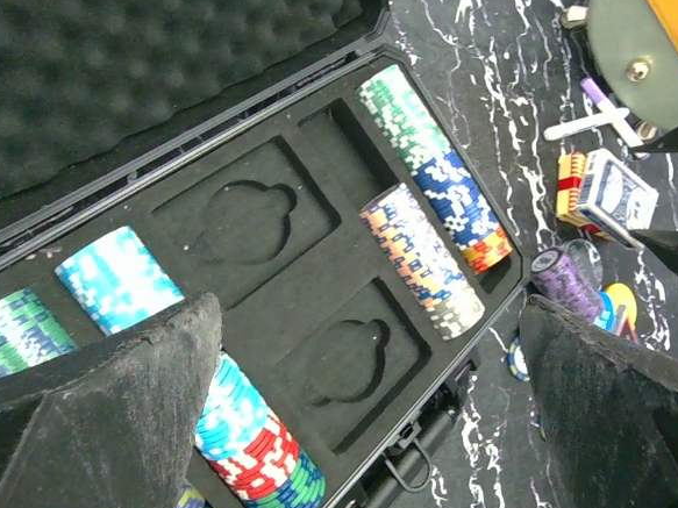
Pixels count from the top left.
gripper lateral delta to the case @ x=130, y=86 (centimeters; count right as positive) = -12.5
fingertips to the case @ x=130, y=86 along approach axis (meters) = 0.144
